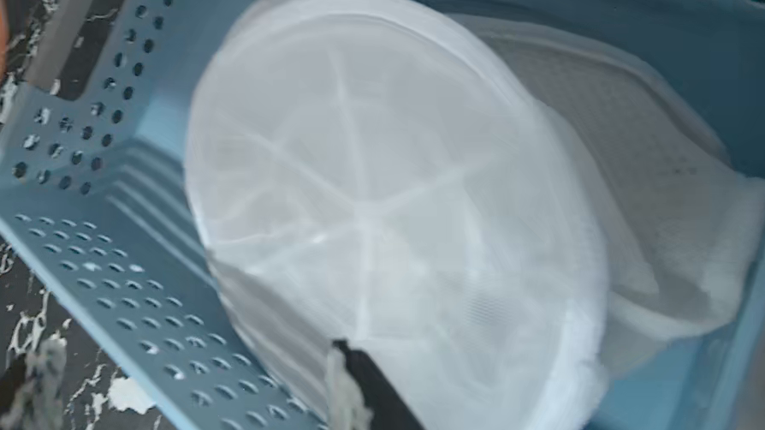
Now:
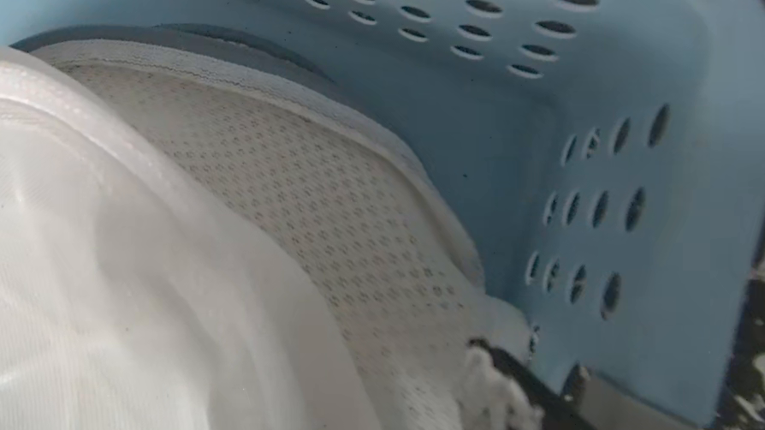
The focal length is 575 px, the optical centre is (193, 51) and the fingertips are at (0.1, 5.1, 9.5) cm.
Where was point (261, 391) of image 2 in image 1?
[552, 206]
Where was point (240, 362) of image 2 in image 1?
[534, 186]
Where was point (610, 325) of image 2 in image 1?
out of view
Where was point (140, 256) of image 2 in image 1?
[447, 117]
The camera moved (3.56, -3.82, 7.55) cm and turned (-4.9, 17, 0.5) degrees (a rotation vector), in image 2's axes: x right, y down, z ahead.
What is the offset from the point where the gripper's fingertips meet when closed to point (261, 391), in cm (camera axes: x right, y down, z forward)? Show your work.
Same point in image 1: (552, 206)
Lens distortion: small
Without the rotation = (552, 206) rotated by (4.9, -17, -0.5) degrees = (344, 137)
Disparity in y = 137 - 391 = -254 px
Pixels from centre = 137 - 51 = 86 px
Depth = (focal length * move down - pixels from centre * move ahead) / disparity = (575 * (-3.82) - 86 * 7.55) / (-254) = (-2196.5 - 649.3) / (-254) = -2845.8 / (-254) = 11.2 cm
Right of the camera ≈ 1.3 cm
Down from the camera ≈ 6.2 cm
From the fingertips = (right, down, depth) - fingertips = (1.3, 6.2, 11.2) - (0.1, 5.1, 9.5) = (1.2, 1.1, 1.7) cm
Would closing now pinch that exact spot? maybe
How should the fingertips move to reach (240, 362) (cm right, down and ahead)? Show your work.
Same point in image 1: (534, 186)
Lens distortion: small
Without the rotation = (534, 186) rotated by (4.9, -17, -0.5) degrees = (330, 120)
Disparity in y = 120 - 362 = -242 px
Pixels from centre = 120 - 51 = 69 px
Depth = (focal length * move down - pixels from centre * move ahead) / disparity = (575 * (-3.82) - 69 * 7.55) / (-242) = (-2196.5 - 520.95) / (-242) = -2717.45 / (-242) = 11.2 cm
Right of the camera ≈ 0.9 cm
Down from the camera ≈ 5.6 cm
From the fingertips = (right, down, depth) - fingertips = (0.9, 5.6, 11.2) - (0.1, 5.1, 9.5) = (0.8, 0.5, 1.7) cm
Would closing now pinch that exact spot? maybe
